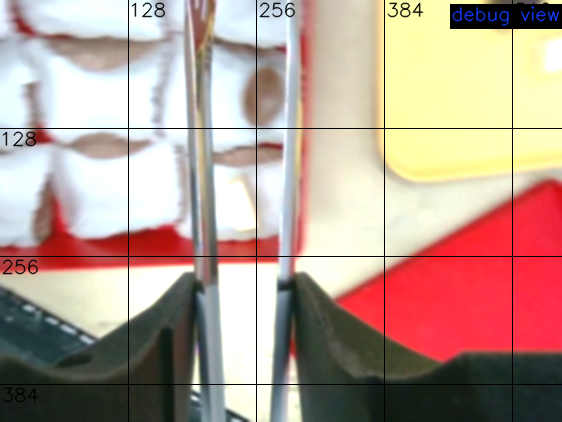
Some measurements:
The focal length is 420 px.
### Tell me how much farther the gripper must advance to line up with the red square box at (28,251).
88 mm.

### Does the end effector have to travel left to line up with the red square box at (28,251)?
Yes.

